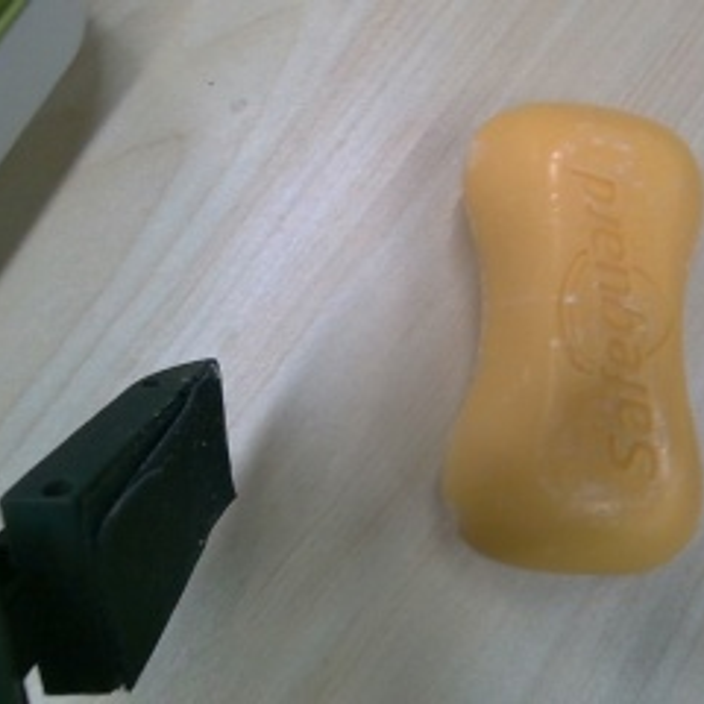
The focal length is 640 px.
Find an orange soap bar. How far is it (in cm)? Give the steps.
Pixel: (573, 488)
Edges: (573, 107), (573, 570)
Apparent size = 570 - 107 = 463 px
Real size ≈ 8.8 cm
Depth = focal length * real size / apparent size = 640 * 8.8 / 463 = 12.2 cm
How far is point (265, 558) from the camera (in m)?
0.129
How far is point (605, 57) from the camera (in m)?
0.154
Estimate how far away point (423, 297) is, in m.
0.140
